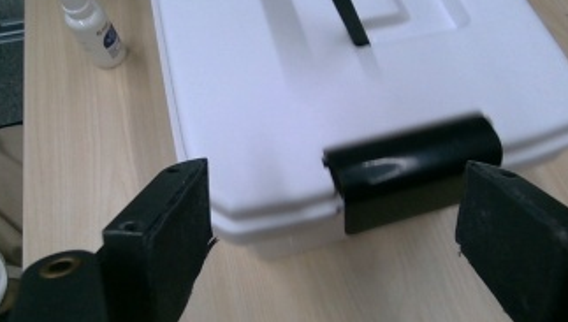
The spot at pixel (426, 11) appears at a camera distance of 18.5 centimeters.
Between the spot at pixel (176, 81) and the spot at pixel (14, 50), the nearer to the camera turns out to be the spot at pixel (176, 81).
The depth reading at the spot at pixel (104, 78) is 33.9 centimeters.
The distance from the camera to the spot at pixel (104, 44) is 31.5 centimeters.
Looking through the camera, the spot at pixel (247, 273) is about 27.1 centimeters away.
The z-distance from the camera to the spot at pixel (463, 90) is 15.9 centimeters.
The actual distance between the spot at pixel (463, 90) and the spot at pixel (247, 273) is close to 18.7 centimeters.
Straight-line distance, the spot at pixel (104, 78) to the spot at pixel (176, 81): 21.3 centimeters.
